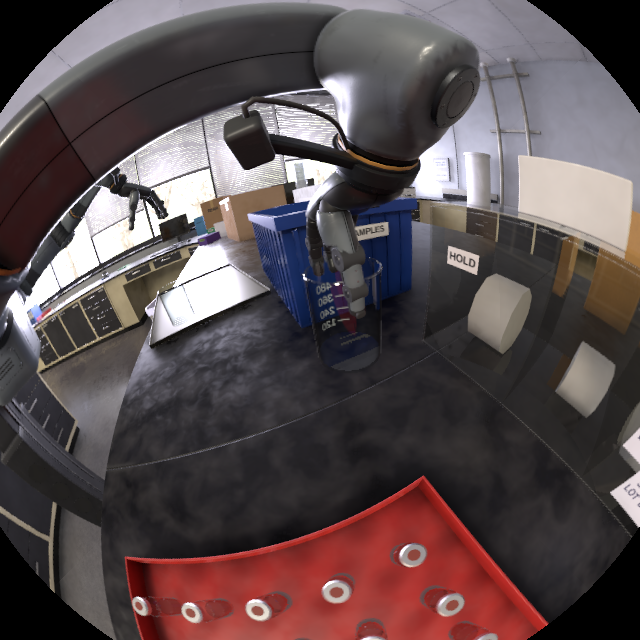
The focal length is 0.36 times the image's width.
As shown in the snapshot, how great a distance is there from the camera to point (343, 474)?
0.706ft

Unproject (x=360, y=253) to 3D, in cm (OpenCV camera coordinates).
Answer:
(3.5, -5.8, 19.2)

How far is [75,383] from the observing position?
1.715m

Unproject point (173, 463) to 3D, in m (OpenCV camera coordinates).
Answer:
(-0.206, 0.202, 0.232)

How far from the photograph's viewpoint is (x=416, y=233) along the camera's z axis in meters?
1.078

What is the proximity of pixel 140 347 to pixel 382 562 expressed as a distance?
312.3cm

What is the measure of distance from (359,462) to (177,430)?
0.275 meters

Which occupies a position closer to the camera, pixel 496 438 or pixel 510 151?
pixel 496 438

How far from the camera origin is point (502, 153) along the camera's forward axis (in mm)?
2033

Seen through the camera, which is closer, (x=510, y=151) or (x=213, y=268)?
(x=213, y=268)

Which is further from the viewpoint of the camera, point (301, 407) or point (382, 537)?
point (301, 407)

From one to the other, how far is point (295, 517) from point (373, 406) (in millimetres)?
175

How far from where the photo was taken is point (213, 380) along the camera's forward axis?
0.375m

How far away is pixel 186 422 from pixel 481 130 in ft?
15.602

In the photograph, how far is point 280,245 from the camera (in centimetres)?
39.3

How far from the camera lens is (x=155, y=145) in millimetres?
2478

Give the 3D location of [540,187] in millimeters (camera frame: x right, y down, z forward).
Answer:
(267, -160, 150)

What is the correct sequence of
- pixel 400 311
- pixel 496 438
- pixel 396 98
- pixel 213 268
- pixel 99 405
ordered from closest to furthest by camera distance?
pixel 396 98, pixel 496 438, pixel 400 311, pixel 213 268, pixel 99 405

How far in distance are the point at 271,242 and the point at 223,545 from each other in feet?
1.706

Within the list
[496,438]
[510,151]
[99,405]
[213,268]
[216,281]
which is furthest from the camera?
[510,151]

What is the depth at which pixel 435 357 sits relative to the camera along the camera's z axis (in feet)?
1.131

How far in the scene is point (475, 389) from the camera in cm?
27.2

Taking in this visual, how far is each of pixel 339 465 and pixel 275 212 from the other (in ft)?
2.535
